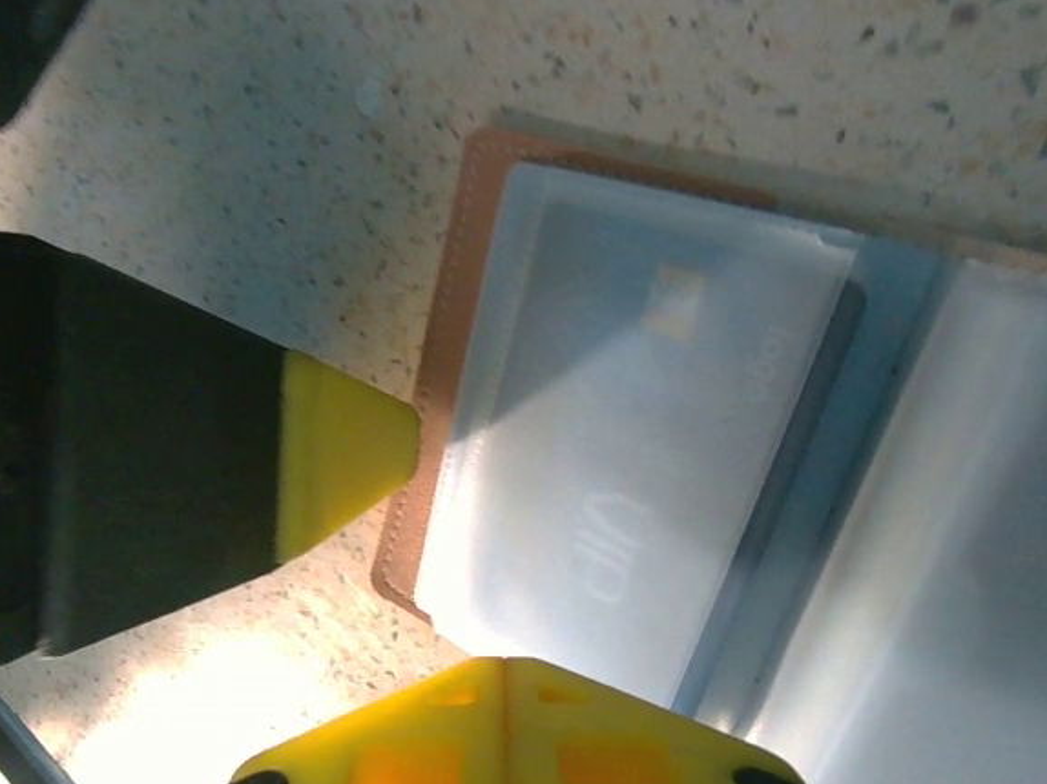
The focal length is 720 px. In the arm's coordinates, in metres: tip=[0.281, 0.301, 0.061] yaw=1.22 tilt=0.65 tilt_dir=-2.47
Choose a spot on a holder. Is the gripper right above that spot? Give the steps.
Holder: pixel (458, 332)
Spot straight below the gripper: (627, 600)
Offset right in the image: about -0.038 m
Offset up in the image: about 0.047 m
Image right, in the arm's axes = (cos(yaw), sin(yaw)) = (cos(1.22), sin(1.22)) = (0.344, 0.939)
Image up, in the arm's axes = (-sin(yaw), cos(yaw)) = (-0.939, 0.344)
Move = offset right * image right + offset up * image up = -0.038 * (0.344, 0.939) + 0.047 * (-0.939, 0.344) = (-0.057, -0.020) m
Goal = tip + move = (0.281, 0.301) + (-0.057, -0.020) = (0.224, 0.281) m
Distance to move = sqrt((-0.057)^2 + (-0.020)^2) = 0.060 m
Lined up (within 0.02 m)? 0.060 >= 0.02, so no
